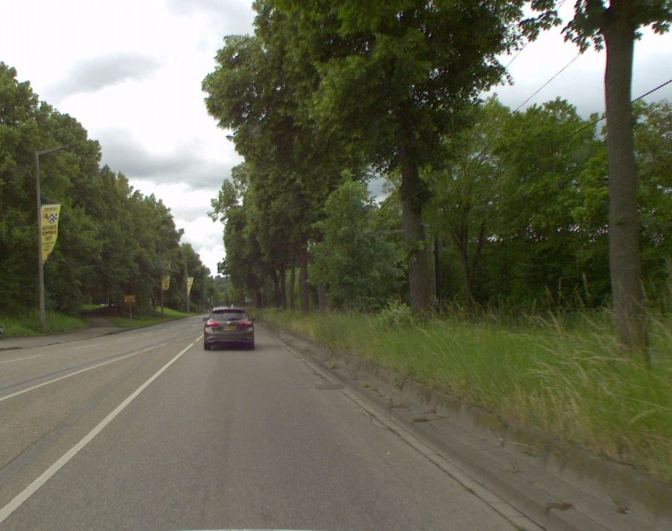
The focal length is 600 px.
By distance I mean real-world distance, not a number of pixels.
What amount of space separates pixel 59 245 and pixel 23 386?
2829 cm

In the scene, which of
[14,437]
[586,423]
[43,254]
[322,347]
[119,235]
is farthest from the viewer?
[119,235]

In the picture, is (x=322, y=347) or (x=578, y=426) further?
(x=322, y=347)

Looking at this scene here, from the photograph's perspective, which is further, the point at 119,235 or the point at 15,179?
the point at 119,235

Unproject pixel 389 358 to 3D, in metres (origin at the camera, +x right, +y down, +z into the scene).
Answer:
(0.82, 1.57, 10.51)

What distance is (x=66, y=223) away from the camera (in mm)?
36718

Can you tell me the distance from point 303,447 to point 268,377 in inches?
247

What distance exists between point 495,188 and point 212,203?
1776 centimetres

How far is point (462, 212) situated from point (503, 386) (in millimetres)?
38402

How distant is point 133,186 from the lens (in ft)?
222

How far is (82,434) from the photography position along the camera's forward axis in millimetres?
6856

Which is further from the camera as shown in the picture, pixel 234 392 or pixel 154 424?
pixel 234 392

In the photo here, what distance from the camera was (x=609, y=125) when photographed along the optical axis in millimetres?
8067

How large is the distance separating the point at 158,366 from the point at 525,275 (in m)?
28.5

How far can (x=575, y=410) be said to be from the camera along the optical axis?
5059 millimetres

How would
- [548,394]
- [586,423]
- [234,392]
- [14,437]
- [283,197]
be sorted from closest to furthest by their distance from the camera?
[586,423], [548,394], [14,437], [234,392], [283,197]

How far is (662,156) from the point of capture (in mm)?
26250

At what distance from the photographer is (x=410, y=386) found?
8915mm

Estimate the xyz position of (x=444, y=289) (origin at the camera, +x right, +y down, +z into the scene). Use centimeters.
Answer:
(875, 218, 5434)

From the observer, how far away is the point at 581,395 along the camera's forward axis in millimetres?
5302

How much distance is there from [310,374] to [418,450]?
23.3 feet

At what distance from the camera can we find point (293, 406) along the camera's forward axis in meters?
9.00

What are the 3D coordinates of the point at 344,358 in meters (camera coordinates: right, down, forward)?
(0.09, 2.09, 13.87)
